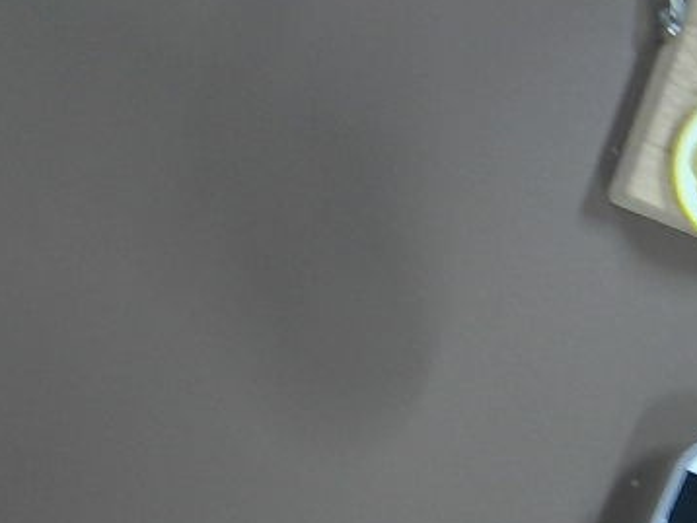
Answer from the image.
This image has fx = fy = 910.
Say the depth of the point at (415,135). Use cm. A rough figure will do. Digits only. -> 32
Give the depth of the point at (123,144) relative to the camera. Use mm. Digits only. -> 313
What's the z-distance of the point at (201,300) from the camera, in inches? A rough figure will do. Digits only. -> 12
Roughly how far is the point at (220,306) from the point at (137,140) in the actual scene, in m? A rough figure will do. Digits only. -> 0.06
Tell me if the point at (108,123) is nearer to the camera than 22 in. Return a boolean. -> true
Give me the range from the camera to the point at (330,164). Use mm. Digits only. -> 319
